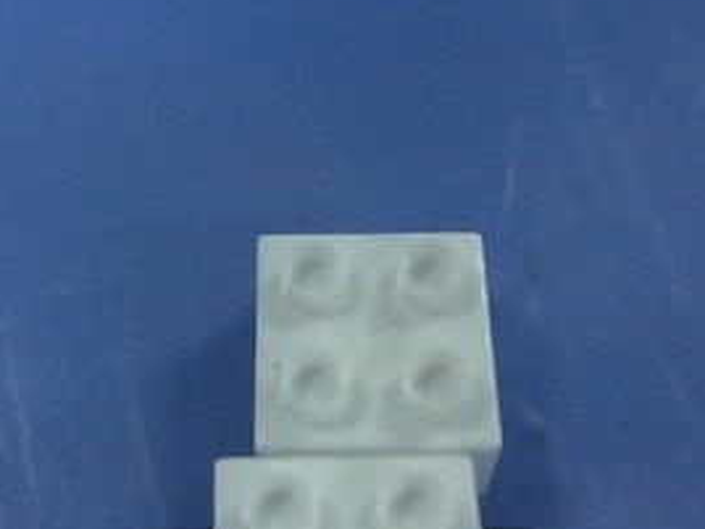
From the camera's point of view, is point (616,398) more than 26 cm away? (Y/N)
N

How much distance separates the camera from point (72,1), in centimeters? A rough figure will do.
22

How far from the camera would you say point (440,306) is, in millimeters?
169

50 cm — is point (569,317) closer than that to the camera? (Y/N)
Y

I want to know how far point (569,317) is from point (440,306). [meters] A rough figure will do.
0.03

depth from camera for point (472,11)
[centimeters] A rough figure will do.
22

